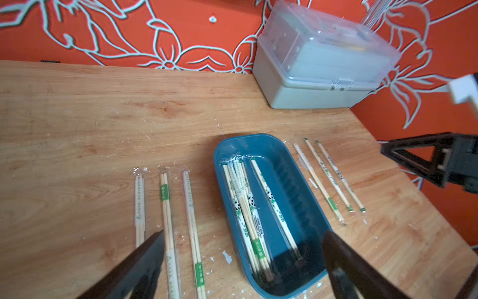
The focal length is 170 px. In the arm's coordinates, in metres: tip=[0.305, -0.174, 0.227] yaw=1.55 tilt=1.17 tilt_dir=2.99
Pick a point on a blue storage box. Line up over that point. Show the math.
Blue storage box: at (296, 276)
Where the gripper would land: (202, 271)
Error right in the image ≈ 0.155 m
Error up in the image ≈ -0.005 m
Image right, in the arm's axes = (cos(yaw), sin(yaw)) = (cos(1.55), sin(1.55)) = (0.021, 1.000)
Image up, in the arm's axes = (-sin(yaw), cos(yaw)) = (-1.000, 0.021)
Move = error right × image right + error up × image up = 0.155 × (0.021, 1.000) + (-0.005) × (-1.000, 0.021) = (0.008, 0.155) m
Target = tip + move = (0.305, -0.174) + (0.008, 0.155) = (0.313, -0.019) m
Length of the move = √(0.008² + 0.155²) = 0.155 m
Lined up already (within 0.02 m)? 0.155 ≥ 0.02, so no
